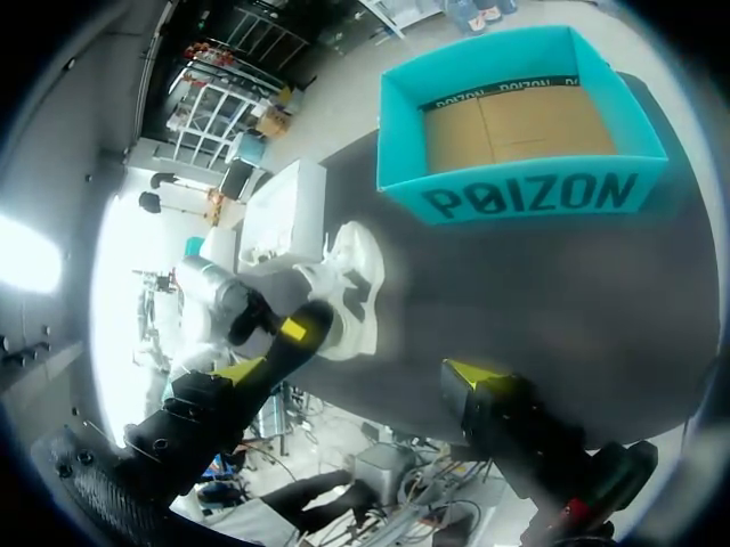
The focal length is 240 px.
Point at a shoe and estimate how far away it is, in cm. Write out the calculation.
Location: (348, 279)
Edge pixels: (333, 244), (364, 354)
Size in the image = sqrt((364 - 333)^2 + (354 - 244)^2) = 114 px
True size: about 23.4 cm
Distance from the camera = focal length * true size / size in the image = 240 * 23.4 / 114 = 49.3 cm
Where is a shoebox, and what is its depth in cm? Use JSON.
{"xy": [505, 124], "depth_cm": 32.1}
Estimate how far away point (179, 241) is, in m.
3.452
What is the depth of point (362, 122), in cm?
174.6
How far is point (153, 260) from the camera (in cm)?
303.2
